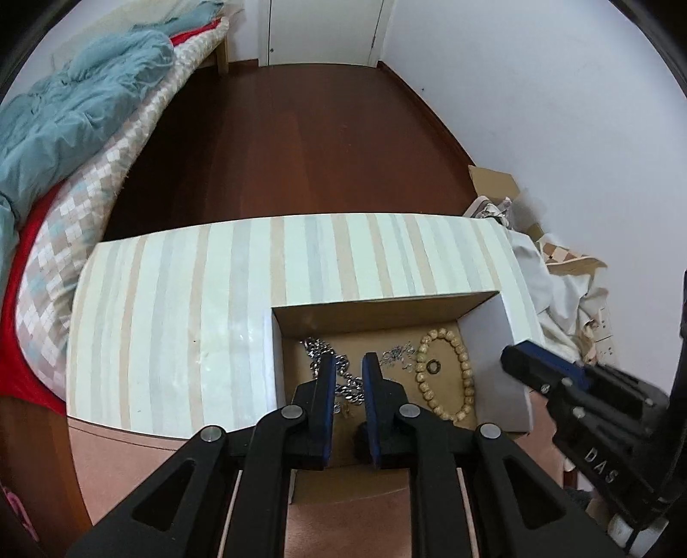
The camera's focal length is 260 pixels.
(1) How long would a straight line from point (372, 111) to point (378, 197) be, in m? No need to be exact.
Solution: 0.70 meters
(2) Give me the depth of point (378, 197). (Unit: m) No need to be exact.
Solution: 0.91 meters
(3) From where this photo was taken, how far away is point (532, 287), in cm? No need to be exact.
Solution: 56 centimeters
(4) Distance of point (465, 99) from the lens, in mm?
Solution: 900 millimeters
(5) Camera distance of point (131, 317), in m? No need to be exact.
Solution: 0.20 meters
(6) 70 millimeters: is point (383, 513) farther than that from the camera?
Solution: yep
